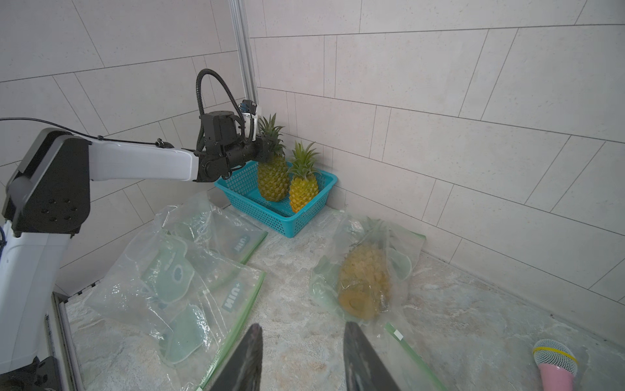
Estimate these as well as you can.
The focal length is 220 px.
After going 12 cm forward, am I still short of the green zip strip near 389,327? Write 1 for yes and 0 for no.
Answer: 1
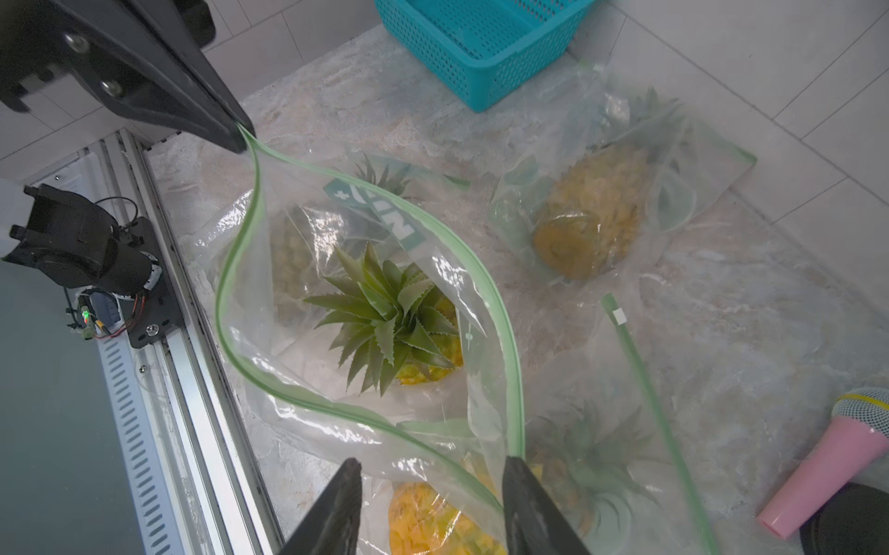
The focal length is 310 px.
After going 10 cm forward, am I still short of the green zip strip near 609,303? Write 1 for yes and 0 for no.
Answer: 1
